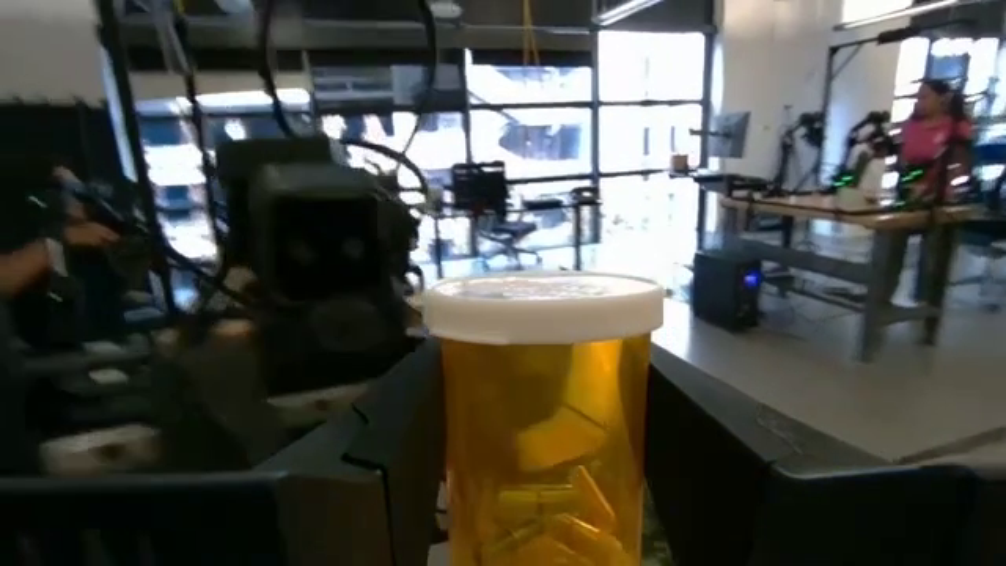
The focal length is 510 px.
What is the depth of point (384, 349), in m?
0.181
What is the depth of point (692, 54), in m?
4.809
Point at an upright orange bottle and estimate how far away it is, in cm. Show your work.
Location: (541, 425)
Edges: (447, 418), (645, 418)
Apparent size = 645 - 447 = 198 px
Physical size ~ 3.4 cm
Distance from the camera = focal length * physical size / apparent size = 510 * 3.4 / 198 = 8.8 cm
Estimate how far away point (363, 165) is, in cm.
18.7
